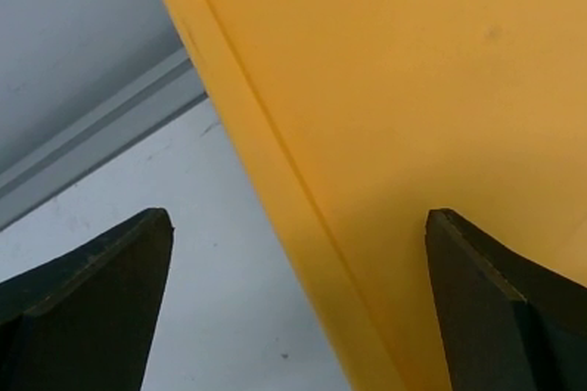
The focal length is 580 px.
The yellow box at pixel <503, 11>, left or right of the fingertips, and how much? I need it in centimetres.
5.6 right
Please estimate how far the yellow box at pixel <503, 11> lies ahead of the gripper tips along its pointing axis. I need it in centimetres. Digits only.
4.8
